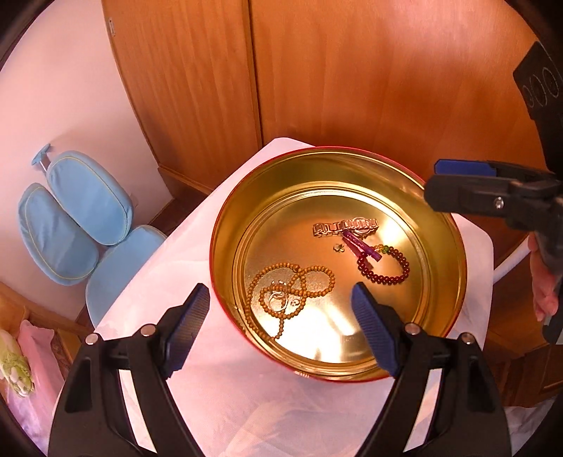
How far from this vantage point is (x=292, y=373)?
19.0 cm

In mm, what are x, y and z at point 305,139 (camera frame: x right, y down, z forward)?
(61, -209, 464)

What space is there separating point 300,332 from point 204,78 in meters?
0.579

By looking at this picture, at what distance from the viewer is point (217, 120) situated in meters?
0.528

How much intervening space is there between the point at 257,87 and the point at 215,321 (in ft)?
1.545

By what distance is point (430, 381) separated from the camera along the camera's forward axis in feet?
0.527

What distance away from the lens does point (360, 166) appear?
278mm

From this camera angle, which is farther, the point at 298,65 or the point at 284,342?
the point at 298,65

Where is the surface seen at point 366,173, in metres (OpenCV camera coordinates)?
(0.125, -0.082, 0.283)

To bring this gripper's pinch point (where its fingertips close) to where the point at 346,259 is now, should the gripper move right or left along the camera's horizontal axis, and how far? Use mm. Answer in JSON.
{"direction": "right", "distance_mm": 84}

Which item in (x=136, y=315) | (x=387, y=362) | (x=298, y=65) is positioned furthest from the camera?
(x=298, y=65)

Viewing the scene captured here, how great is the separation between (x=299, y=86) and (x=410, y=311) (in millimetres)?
432

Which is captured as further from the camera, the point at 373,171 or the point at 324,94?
the point at 324,94

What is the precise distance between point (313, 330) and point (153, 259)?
0.234m

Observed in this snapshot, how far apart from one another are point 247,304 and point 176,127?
0.720 meters

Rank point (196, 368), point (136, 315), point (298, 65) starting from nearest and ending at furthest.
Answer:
point (196, 368) < point (136, 315) < point (298, 65)

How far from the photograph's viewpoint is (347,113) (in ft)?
1.168

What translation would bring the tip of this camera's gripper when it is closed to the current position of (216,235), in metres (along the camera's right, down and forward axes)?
(-0.058, -0.031, 0.067)

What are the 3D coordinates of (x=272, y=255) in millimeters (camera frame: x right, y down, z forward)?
(-9, 31, 265)

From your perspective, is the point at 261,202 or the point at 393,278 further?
the point at 261,202

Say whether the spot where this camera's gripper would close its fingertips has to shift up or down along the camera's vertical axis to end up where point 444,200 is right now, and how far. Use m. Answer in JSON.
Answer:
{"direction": "up", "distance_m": 0.049}

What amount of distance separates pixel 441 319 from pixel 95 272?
0.957 metres

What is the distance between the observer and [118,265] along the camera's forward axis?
0.610m

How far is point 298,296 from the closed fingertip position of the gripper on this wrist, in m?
0.115

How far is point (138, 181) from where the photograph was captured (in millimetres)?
955

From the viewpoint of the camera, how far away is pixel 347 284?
24.1 cm

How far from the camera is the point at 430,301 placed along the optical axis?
20.6 cm
